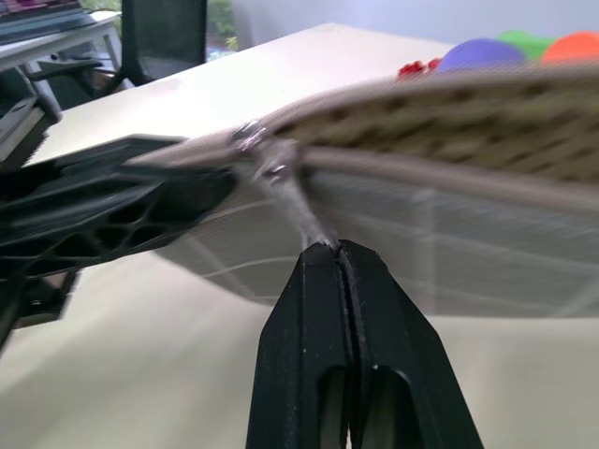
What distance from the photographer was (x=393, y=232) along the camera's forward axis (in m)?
0.10

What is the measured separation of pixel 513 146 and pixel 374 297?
0.05 metres

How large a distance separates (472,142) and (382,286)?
0.138 feet

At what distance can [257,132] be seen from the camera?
0.08 meters

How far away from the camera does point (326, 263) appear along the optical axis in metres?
0.08

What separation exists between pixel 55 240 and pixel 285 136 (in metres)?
0.07

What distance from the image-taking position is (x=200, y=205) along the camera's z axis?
3.88 inches

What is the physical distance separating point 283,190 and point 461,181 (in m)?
0.04

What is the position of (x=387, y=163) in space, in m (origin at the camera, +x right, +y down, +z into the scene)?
(0.022, -0.014, 0.087)

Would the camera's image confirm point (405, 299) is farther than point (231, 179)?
No

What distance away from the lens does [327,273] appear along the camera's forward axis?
0.07m

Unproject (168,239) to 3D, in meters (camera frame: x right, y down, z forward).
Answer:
(-0.035, 0.004, 0.102)

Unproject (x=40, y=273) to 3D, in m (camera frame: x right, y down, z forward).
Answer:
(-0.072, 0.014, 0.104)

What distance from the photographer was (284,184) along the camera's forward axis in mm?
86

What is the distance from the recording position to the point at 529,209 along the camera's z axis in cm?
8.9

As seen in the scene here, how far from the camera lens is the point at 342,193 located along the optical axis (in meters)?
0.09

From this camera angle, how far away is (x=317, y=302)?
67mm

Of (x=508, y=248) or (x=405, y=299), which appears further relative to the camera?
(x=508, y=248)

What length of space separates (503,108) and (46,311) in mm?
156

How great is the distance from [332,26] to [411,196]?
77.8cm

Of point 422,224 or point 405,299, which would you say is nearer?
point 405,299
